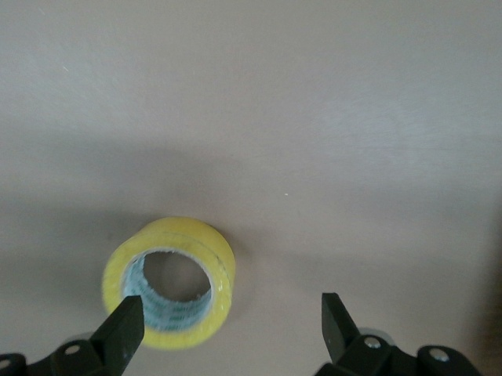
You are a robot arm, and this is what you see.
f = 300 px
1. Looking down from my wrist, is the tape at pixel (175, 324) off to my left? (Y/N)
Y
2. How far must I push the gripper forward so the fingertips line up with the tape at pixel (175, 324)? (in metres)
0.103 m
